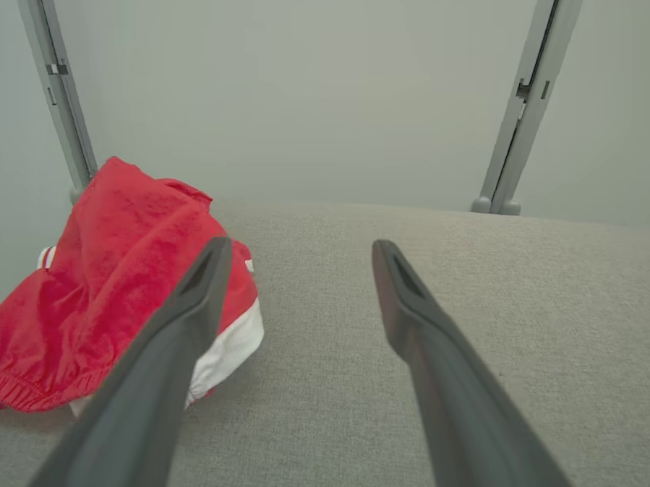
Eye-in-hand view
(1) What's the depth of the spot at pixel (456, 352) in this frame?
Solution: Roughly 73 mm
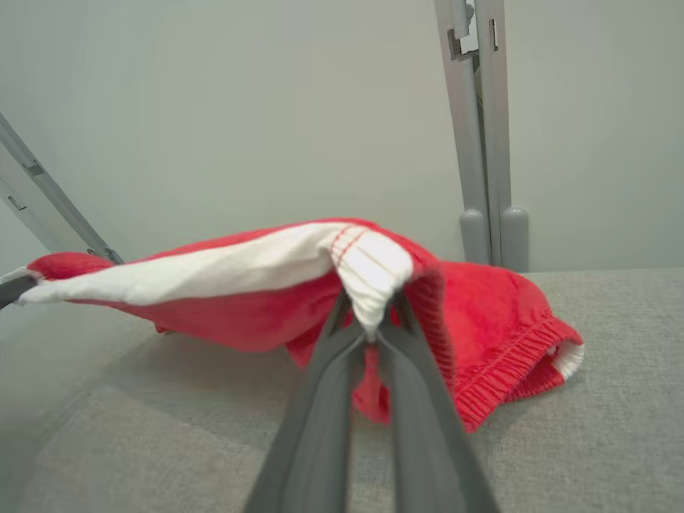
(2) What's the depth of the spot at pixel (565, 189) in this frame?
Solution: Roughly 474 mm
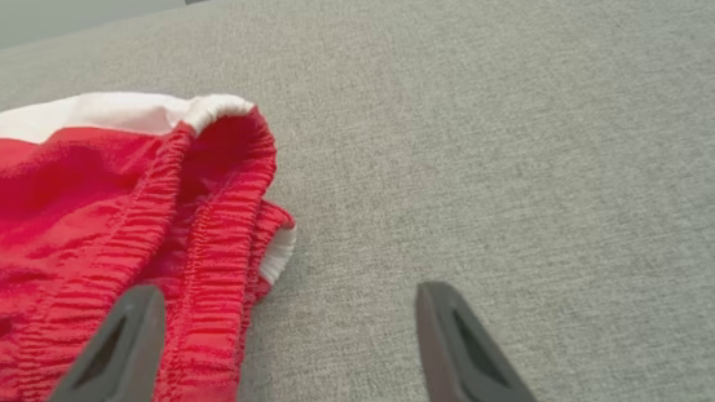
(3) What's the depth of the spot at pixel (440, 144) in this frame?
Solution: Roughly 243 mm
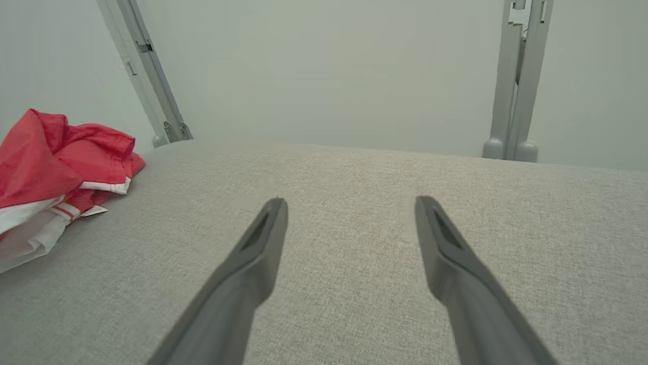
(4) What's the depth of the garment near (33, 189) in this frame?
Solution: Roughly 316 mm
